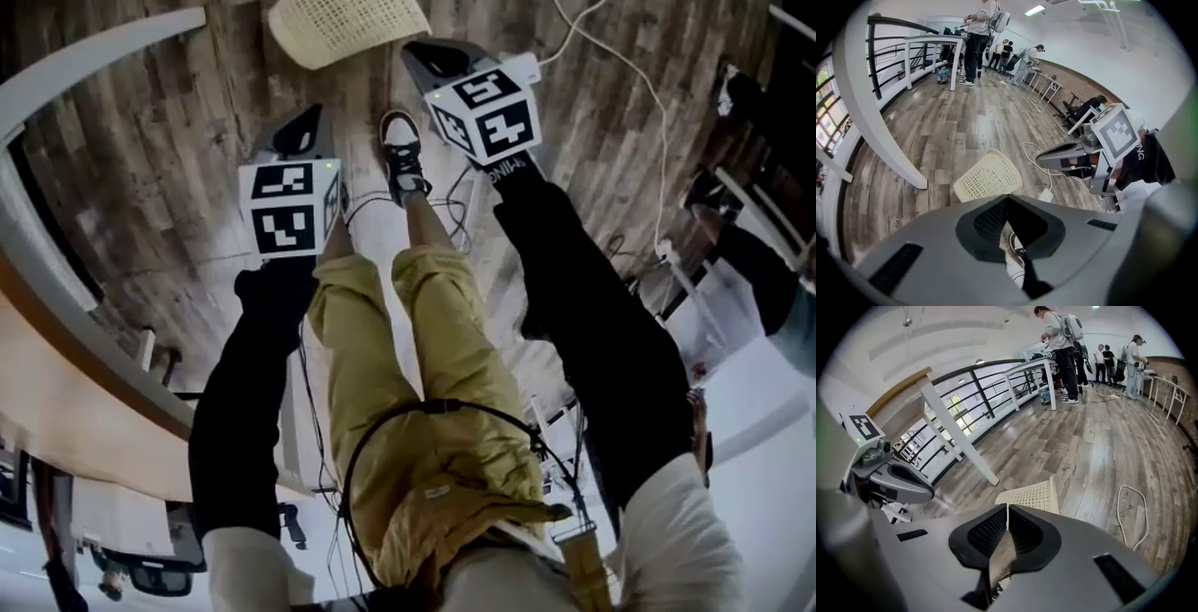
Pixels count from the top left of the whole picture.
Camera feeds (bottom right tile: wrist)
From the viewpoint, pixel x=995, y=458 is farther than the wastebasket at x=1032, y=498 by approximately 58.4 cm.
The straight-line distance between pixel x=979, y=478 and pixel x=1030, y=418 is 105.6 cm.
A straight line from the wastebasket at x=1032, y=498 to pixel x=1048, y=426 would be 92.2 cm long.
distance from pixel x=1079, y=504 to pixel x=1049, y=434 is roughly 67.3 cm
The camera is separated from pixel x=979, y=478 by 77.1 cm.
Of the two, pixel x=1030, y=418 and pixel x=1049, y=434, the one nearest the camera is pixel x=1049, y=434.
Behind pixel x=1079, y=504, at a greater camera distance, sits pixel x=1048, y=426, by 57.5 cm.
